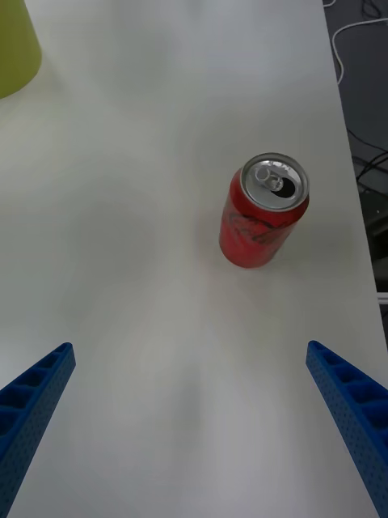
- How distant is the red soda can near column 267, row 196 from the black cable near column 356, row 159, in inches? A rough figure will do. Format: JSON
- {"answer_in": 54}
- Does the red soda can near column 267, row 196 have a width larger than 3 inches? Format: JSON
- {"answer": false}
